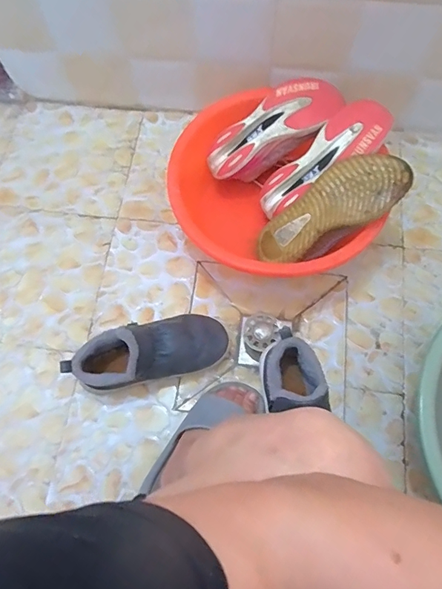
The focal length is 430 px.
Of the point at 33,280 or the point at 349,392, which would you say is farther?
the point at 33,280

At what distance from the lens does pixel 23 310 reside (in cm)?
82.1

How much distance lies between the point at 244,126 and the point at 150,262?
31.7 centimetres

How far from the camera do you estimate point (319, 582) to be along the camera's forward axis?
0.200 m

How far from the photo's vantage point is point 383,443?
2.339 ft

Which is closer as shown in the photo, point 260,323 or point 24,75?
point 260,323

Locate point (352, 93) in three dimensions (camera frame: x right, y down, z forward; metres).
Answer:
(0.256, -0.390, 0.836)

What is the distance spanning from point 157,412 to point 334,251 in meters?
0.412

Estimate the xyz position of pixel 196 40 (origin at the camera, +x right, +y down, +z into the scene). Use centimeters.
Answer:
(-4.7, -48.5, 82.0)

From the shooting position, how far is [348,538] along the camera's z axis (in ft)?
0.657

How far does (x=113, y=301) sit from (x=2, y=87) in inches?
22.87

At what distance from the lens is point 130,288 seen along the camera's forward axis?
2.772ft

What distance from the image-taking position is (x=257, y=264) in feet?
2.369

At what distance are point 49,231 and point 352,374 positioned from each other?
0.657 metres

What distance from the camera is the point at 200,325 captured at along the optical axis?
73.9cm

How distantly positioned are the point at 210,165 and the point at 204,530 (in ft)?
2.444

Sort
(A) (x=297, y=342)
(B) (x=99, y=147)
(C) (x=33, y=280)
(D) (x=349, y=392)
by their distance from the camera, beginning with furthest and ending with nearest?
(B) (x=99, y=147), (C) (x=33, y=280), (D) (x=349, y=392), (A) (x=297, y=342)

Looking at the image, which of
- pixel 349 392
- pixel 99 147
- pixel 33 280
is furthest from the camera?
pixel 99 147

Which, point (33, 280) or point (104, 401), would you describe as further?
point (33, 280)

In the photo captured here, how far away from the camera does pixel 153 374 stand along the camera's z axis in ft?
2.381

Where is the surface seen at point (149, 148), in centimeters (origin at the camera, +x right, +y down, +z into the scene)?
(-15.9, -32.4, 95.4)

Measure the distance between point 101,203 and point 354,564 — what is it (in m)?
0.829

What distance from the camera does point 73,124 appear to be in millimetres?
980
